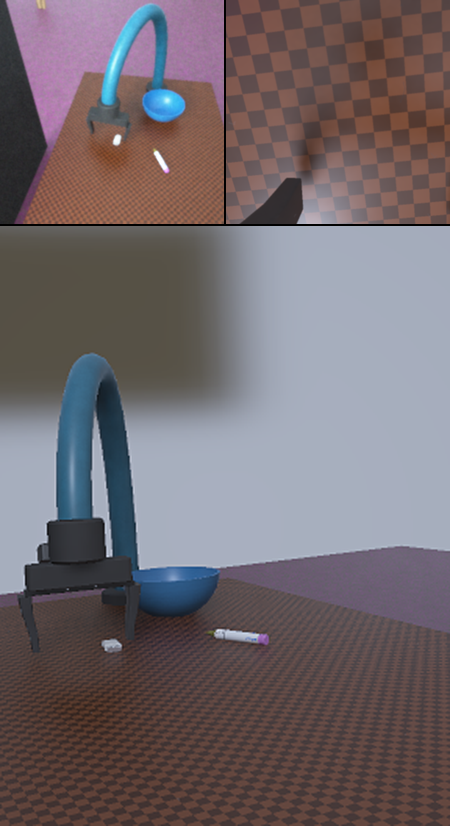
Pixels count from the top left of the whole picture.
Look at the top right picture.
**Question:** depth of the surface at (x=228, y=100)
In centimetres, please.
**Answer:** 11 centimetres

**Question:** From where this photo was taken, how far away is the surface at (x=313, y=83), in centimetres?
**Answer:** 11 centimetres

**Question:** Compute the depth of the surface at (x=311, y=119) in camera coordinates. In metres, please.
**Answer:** 0.11 metres

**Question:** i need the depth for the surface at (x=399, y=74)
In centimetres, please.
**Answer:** 10 centimetres

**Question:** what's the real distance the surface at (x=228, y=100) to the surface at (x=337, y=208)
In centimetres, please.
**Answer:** 8 centimetres

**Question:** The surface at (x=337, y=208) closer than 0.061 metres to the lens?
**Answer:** no

